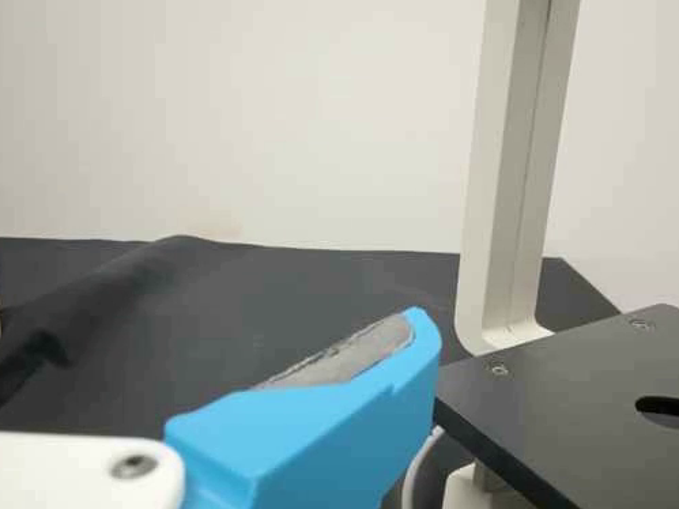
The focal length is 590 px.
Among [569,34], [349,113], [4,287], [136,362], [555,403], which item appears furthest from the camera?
[349,113]

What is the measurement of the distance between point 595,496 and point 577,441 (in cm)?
2.8

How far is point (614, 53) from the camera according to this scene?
0.95 m

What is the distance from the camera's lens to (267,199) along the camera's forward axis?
1091 mm

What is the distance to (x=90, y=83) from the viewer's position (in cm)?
105.5

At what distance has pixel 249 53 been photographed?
1.01 metres

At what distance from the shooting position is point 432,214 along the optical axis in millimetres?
1070

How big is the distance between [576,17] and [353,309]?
569 millimetres

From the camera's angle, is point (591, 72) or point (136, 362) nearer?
point (136, 362)

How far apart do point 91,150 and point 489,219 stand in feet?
3.19

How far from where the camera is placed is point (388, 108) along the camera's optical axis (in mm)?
1017

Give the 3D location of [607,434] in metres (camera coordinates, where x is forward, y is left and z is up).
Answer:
(0.218, -0.098, -0.066)

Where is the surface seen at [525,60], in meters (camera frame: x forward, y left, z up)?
(0.270, -0.085, 0.089)

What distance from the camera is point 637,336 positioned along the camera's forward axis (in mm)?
295

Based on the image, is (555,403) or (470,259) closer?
(555,403)

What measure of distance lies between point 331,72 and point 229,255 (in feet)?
1.17

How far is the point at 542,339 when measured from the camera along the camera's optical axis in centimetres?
29.0

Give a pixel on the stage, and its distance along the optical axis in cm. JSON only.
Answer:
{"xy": [596, 455], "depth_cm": 20.6}
